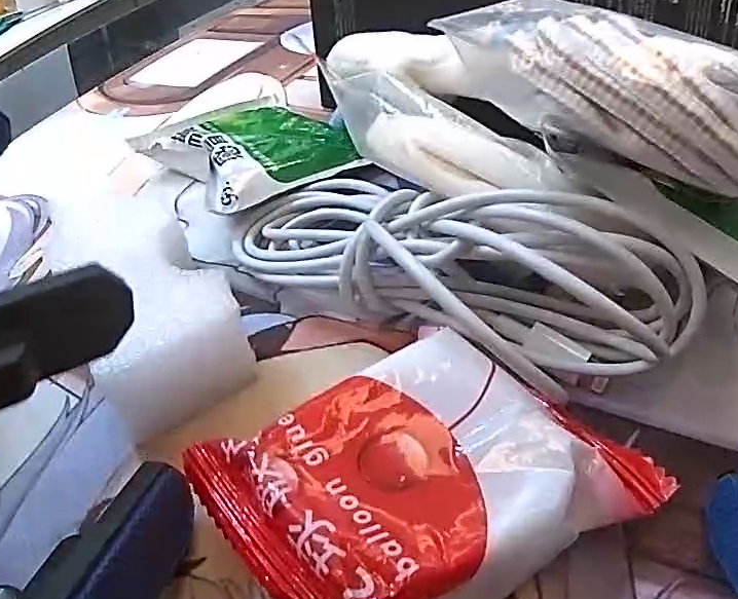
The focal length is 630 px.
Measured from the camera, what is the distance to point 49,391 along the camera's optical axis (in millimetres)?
152

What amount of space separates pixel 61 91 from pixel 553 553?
13.86 inches

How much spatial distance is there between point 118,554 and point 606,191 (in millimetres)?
109

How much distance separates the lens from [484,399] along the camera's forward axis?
4.36 inches

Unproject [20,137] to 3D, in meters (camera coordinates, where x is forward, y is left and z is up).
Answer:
(0.280, 0.181, 0.081)

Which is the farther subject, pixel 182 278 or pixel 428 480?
pixel 182 278

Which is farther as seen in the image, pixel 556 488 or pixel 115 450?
pixel 115 450

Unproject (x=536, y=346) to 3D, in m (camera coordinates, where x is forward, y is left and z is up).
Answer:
(0.136, -0.037, -0.011)

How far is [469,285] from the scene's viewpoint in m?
0.134

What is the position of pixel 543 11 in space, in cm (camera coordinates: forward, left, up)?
(10.9, -3.2, 5.6)

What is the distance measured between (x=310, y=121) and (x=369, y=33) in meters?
0.040

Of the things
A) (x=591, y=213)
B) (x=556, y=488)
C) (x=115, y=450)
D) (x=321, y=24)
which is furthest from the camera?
(x=321, y=24)

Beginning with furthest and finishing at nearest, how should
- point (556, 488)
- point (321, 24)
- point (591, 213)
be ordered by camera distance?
point (321, 24) → point (591, 213) → point (556, 488)

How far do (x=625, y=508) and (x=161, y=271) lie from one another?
0.379 feet

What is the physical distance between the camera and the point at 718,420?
125mm

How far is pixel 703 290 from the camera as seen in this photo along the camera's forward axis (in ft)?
0.361

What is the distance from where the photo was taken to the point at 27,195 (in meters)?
0.233

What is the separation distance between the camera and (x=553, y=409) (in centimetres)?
11.0

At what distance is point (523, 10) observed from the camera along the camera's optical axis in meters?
0.113

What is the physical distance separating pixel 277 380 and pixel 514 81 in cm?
8.6

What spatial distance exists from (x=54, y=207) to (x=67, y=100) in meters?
0.126

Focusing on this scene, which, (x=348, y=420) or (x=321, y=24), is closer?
(x=348, y=420)

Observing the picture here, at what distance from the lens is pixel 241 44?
333 millimetres
